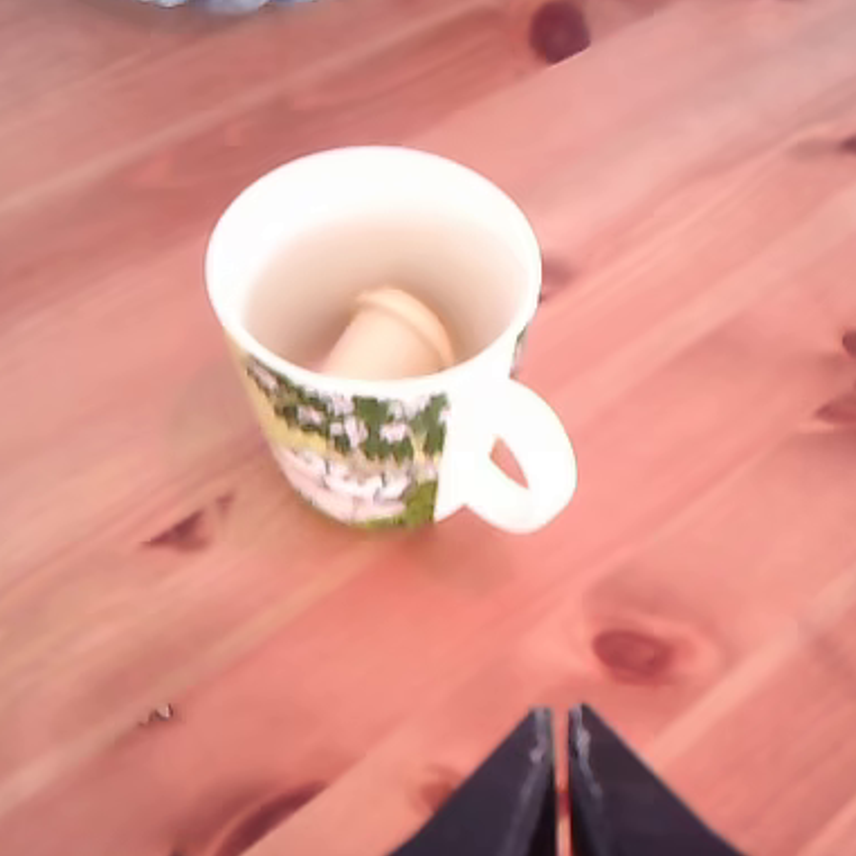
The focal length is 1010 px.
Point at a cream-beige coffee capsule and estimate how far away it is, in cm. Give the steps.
Location: (383, 335)
Edge pixels: (340, 334), (448, 334)
Apparent span = 448 - 340 = 108 px
Physical span ≈ 3.2 cm
Distance = focal length * physical span / apparent span = 1010 * 3.2 / 108 = 29.9 cm
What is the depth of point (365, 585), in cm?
29.7
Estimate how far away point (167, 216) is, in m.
0.361
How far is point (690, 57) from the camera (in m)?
0.431
